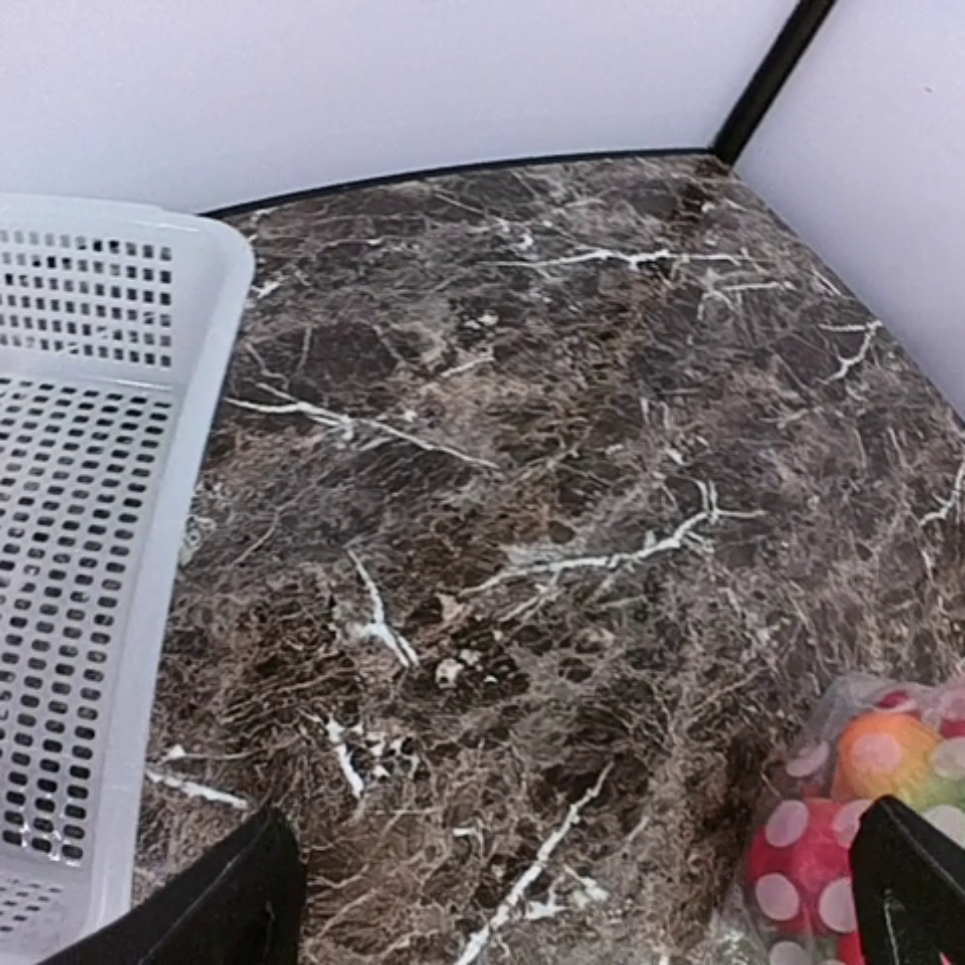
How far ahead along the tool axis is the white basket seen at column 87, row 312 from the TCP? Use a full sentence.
Counting only the direction the gripper points, the white basket seen at column 87, row 312 is ahead of the jaw tips by 0.267 m.
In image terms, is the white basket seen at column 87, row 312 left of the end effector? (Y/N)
Y
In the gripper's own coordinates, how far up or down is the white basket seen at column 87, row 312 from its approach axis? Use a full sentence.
The up/down offset of the white basket seen at column 87, row 312 from the tool axis, in the gripper frame, is 0.047 m up.
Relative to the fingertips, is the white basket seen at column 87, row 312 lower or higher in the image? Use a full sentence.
In the image, the white basket seen at column 87, row 312 appears higher than the fingertips.
